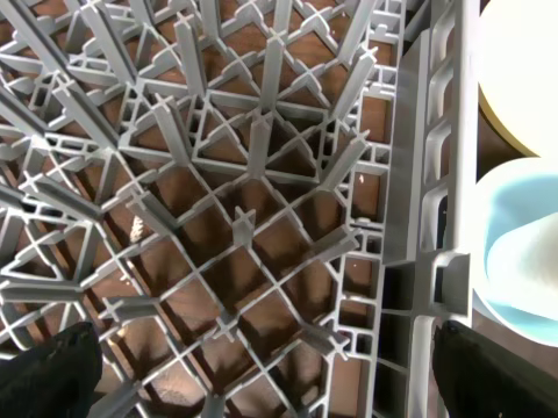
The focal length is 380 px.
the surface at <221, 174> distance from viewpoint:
28 cm
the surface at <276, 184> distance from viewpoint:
28 cm
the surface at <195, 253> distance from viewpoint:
27 cm
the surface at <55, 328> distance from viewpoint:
25 cm
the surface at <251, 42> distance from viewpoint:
30 cm
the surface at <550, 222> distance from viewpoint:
23 cm
